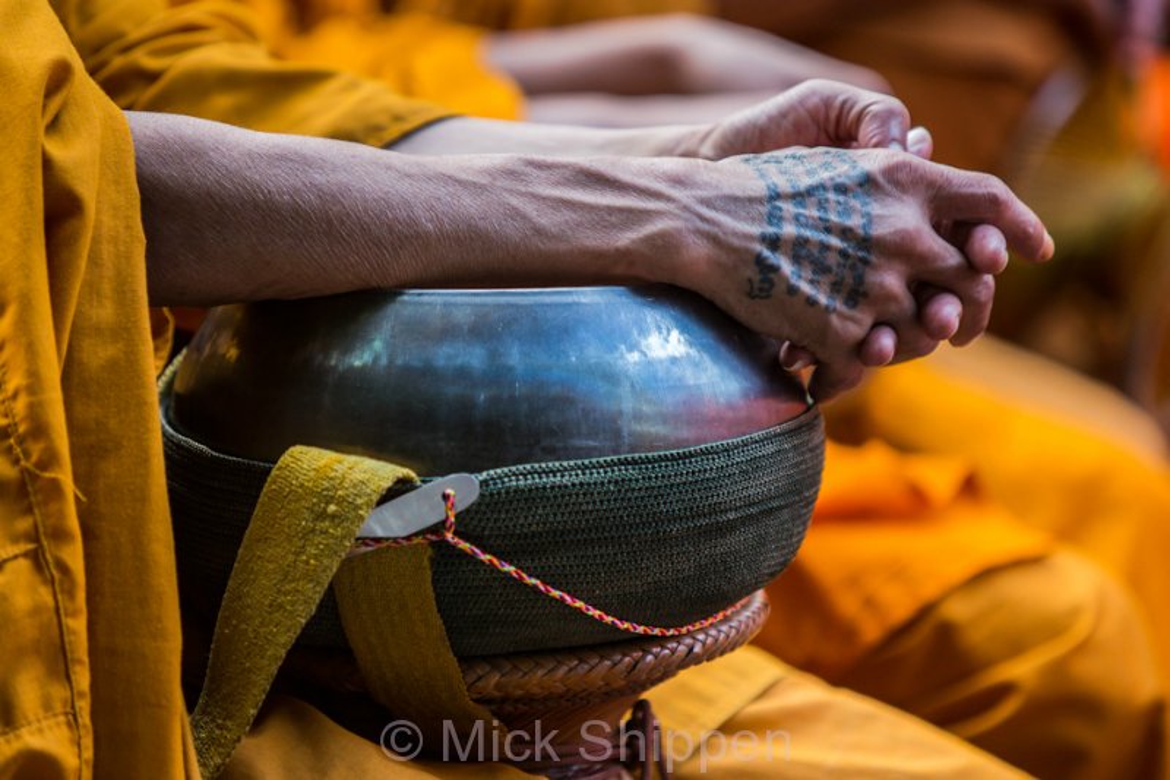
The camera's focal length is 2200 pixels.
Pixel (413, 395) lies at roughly 79.4 centimetres from the camera.
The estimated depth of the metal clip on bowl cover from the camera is 77.4 centimetres.
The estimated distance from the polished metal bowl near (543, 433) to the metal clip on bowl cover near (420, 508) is 5.5 centimetres.
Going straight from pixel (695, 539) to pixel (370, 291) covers 15.2 centimetres.
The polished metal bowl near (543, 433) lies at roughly 79.6 centimetres from the camera.
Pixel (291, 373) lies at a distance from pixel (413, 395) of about 4.9 centimetres.
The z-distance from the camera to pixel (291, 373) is 81.0 centimetres.
